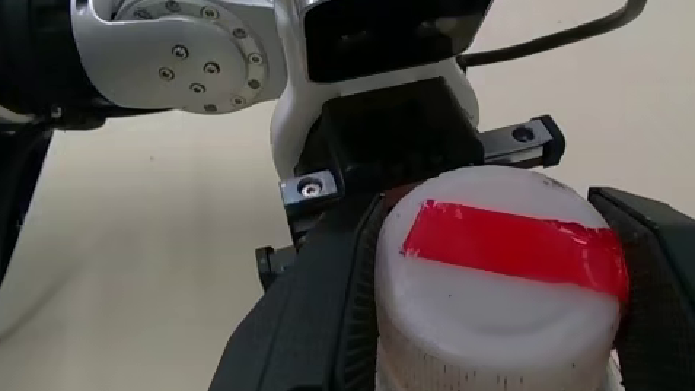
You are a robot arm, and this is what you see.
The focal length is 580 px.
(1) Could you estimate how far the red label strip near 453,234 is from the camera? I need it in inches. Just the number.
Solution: 3.3
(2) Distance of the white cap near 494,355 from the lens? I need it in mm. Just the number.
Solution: 73
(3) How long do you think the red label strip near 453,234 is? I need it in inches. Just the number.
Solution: 1.2
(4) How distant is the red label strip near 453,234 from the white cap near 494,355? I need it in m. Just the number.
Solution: 0.018
